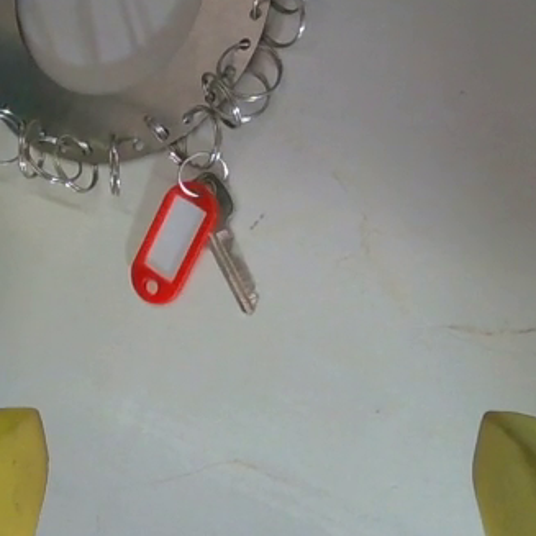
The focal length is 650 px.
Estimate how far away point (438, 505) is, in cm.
20.8
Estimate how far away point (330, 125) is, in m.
0.225
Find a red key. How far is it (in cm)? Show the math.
Position in the image: (184, 223)
Edge pixels: (146, 301), (204, 183)
Size in the image = √((204 - 146)² + (301 - 183)²) = 131 px
True size ≈ 4.9 cm
Distance from the camera = focal length × true size / size in the image = 650 × 4.9 / 131 = 24.3 cm
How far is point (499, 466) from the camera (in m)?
0.086
